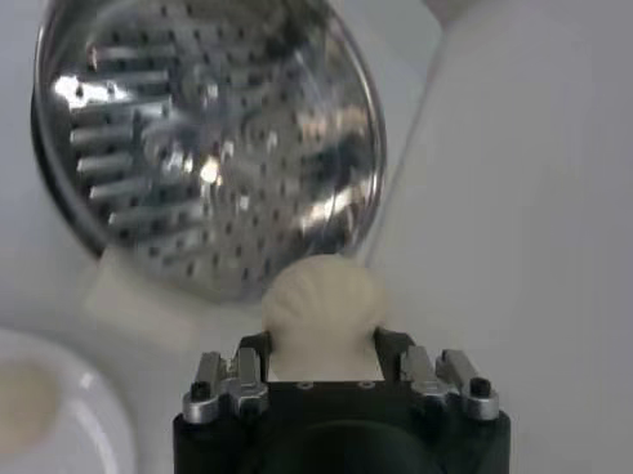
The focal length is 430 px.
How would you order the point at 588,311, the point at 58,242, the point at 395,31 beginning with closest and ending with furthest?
the point at 588,311 → the point at 58,242 → the point at 395,31

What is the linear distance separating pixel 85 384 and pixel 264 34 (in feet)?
1.320

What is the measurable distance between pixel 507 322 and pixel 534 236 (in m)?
0.103

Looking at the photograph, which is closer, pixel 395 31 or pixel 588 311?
pixel 588 311

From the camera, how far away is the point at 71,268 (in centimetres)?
44.6

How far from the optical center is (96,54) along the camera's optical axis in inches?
13.72

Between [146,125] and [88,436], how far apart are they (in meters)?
0.322

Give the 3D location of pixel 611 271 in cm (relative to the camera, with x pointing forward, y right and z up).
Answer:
(39.2, 27.1, -3.1)

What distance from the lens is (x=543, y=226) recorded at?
471 mm

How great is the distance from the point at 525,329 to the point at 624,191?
0.544 ft

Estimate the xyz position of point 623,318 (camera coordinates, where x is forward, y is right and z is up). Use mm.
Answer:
(365, 262, -70)

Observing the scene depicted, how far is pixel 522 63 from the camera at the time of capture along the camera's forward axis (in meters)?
0.632

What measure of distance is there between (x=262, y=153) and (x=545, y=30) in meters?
0.493

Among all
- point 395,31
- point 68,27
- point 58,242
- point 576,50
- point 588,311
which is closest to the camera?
point 68,27

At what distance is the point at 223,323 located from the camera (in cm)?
53.4

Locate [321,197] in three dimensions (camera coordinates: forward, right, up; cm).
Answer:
(44.2, 0.5, 4.0)

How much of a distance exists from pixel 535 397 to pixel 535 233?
17.8 centimetres

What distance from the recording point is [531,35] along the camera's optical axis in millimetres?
649

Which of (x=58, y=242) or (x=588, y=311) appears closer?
(x=588, y=311)

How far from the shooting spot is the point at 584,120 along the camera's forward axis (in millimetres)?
500

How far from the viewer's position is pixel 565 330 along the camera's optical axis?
1.303 feet

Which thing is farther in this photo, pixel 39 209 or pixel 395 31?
pixel 395 31

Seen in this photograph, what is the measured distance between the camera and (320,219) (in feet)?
1.420
